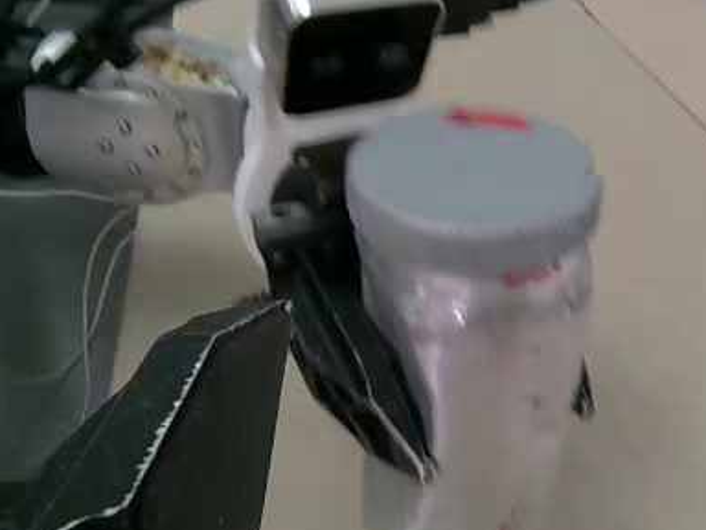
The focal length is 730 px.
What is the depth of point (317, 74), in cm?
18.7
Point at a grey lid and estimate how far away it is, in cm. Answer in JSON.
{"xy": [453, 188], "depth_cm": 14.2}
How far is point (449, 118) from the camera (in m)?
0.161
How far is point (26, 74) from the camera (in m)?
0.258
